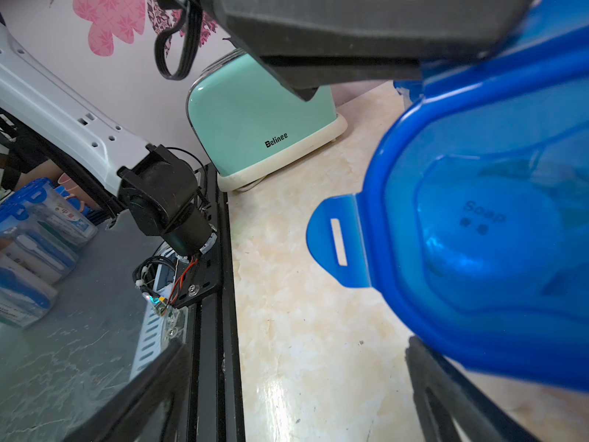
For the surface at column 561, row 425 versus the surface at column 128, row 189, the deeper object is the surface at column 128, row 189.
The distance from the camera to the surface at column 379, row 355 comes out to 0.213 m.
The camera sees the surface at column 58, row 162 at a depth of 0.552 m.
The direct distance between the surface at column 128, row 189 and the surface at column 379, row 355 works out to 0.311 m.
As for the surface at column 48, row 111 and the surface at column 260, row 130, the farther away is the surface at column 260, row 130.
